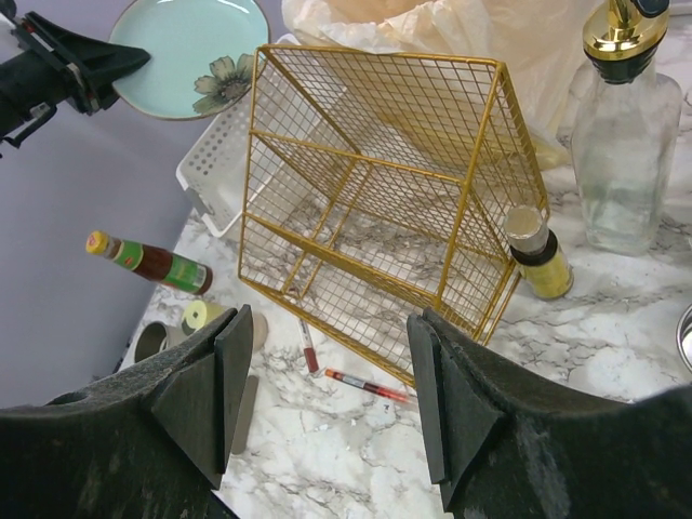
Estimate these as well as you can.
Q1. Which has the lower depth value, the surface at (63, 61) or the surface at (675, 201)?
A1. the surface at (675, 201)

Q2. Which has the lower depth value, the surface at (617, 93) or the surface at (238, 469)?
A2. the surface at (617, 93)

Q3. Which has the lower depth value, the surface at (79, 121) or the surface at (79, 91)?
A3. the surface at (79, 91)

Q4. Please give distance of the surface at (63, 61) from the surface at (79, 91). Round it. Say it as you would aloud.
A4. three centimetres

